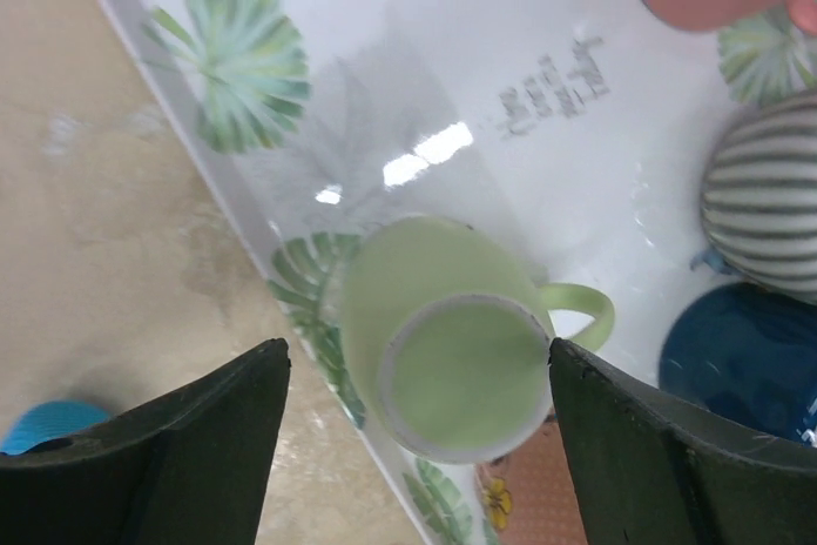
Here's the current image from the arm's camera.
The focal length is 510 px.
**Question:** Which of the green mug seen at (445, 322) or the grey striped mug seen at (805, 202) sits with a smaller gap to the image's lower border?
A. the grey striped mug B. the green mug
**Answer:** B

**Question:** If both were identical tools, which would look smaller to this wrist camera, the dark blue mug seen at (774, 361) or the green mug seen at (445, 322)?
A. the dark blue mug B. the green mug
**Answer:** A

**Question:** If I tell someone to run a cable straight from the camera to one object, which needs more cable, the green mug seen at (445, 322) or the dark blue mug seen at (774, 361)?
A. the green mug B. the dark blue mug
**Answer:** B

